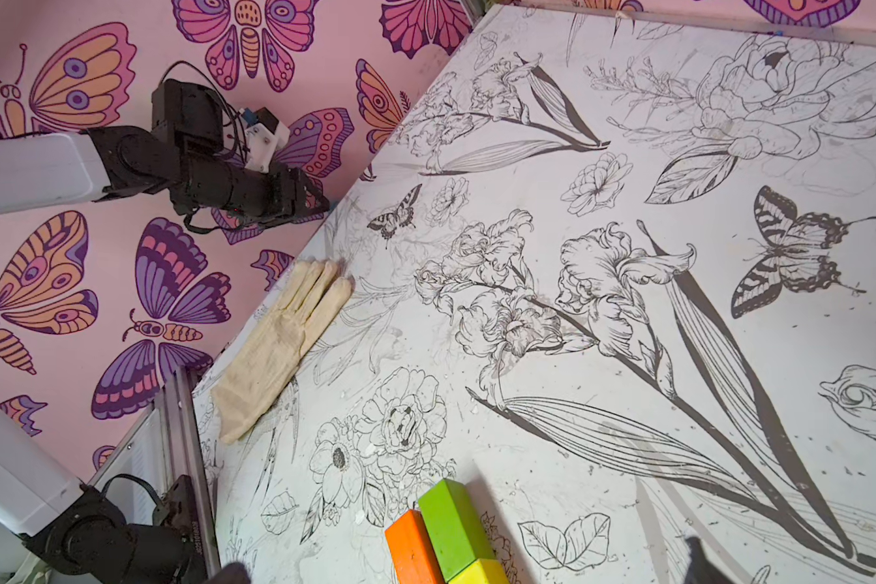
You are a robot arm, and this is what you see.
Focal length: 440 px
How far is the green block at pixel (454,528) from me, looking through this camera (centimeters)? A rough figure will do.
31

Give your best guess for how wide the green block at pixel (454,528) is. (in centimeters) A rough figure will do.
4

